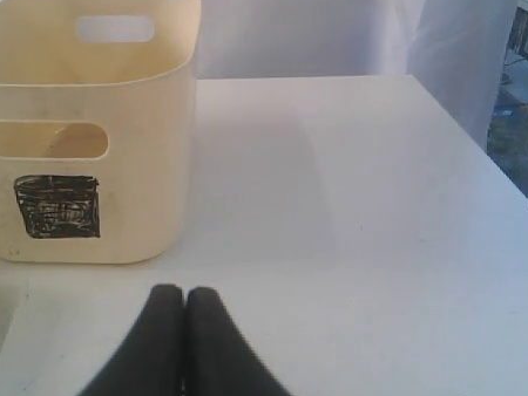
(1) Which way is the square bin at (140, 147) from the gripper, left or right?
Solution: left
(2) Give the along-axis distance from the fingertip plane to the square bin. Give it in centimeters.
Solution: 21.0
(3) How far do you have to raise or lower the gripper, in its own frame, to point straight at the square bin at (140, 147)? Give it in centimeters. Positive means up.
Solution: -3.0
